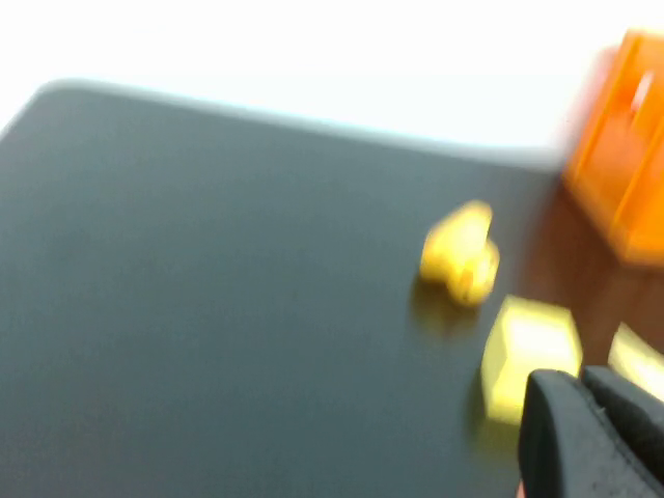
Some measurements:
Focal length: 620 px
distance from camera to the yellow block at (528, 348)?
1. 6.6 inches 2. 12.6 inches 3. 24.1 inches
2
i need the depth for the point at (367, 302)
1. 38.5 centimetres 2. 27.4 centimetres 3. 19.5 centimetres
1
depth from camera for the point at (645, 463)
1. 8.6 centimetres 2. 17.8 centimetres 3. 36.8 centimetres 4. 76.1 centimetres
1
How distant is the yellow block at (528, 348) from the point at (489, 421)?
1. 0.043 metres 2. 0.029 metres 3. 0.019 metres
1
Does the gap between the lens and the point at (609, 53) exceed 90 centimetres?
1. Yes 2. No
2
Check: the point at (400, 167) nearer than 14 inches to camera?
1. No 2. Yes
1
